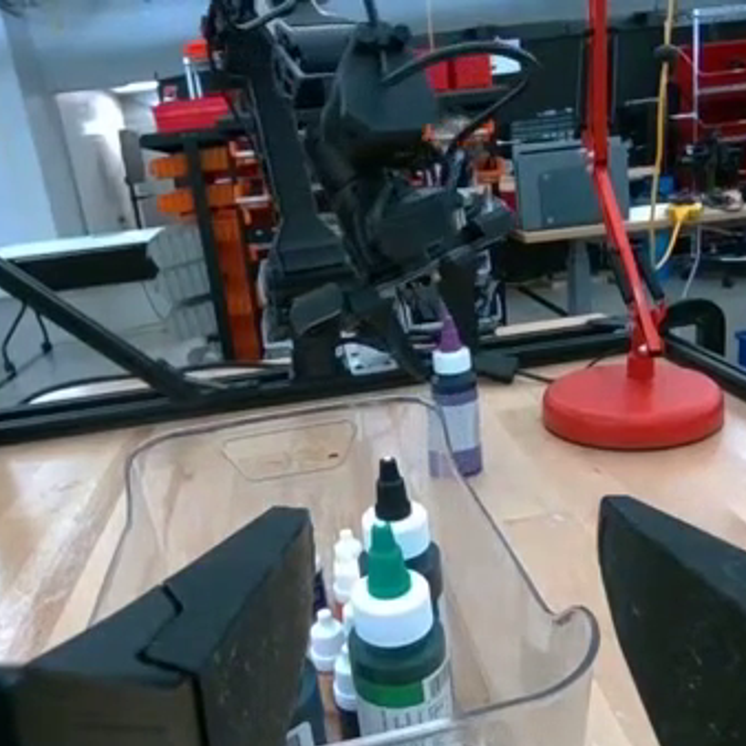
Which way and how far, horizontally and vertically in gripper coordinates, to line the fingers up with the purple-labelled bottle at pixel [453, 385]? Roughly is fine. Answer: 4 cm right, then 12 cm down.
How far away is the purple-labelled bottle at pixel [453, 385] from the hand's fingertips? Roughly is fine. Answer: 43 cm.
